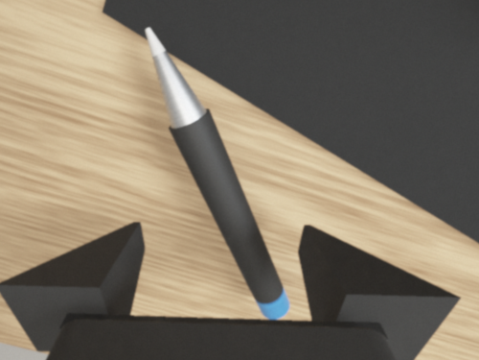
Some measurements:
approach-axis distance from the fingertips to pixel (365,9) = 17 mm
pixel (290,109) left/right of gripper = right
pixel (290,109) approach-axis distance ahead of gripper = 17 mm
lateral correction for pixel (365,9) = 44 mm right
